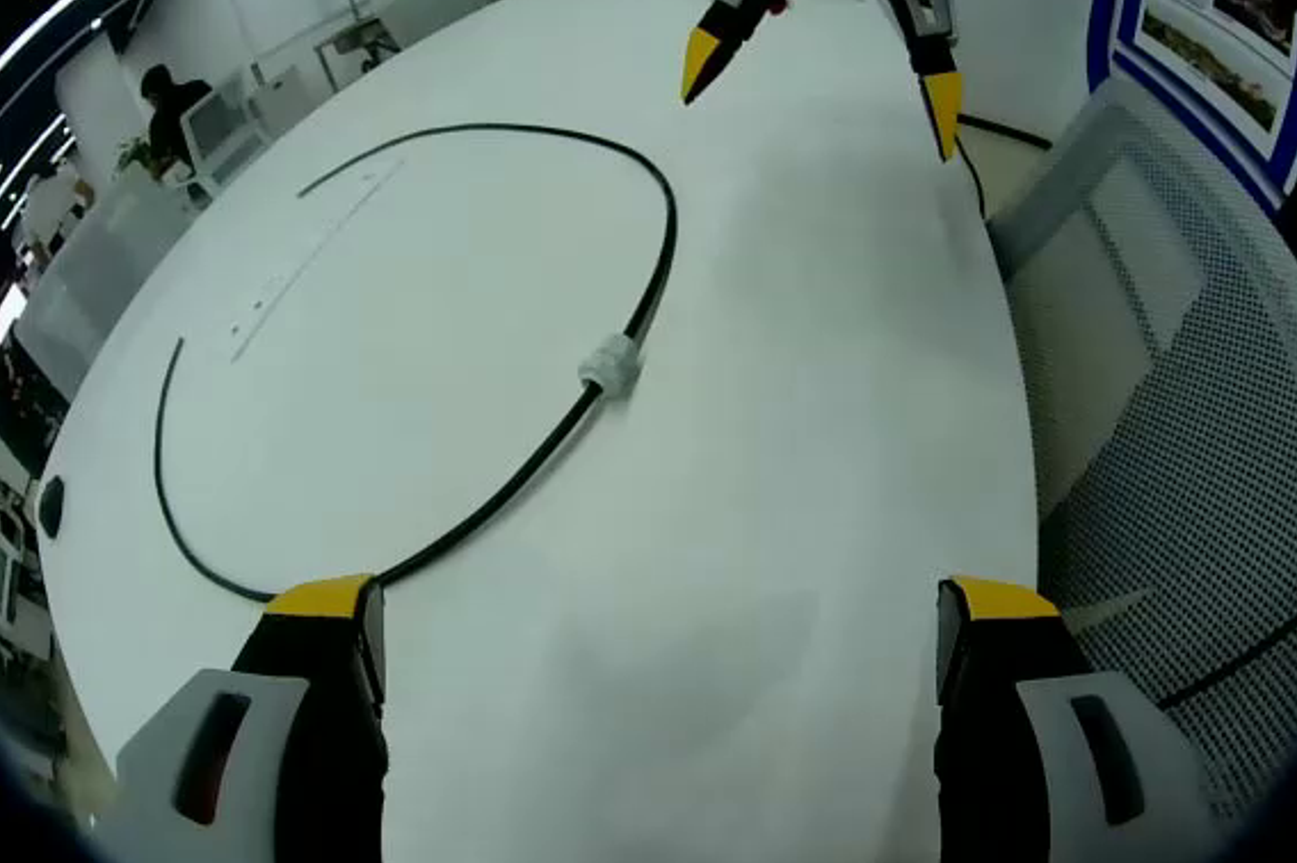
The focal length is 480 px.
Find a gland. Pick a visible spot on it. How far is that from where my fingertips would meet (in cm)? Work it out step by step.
Where the fingertips would meet: at (672, 598), depth ≈ 11.6 cm
Gland: at (608, 368), depth ≈ 23.6 cm
Ahead = object depth − fingertip depth = 23.6 − 11.6 = 12.0 cm
Right of the fingertips ≈ -2.8 cm
Down from the fingertips ≈ -6.0 cm
Straight-line distance = √(ahead² + right² + down²) = √(12.0² + (-2.8)² + (-6.0)²) = 13.7 cm
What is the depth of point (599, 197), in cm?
36.1
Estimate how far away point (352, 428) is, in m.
0.252
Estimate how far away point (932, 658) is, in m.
0.153
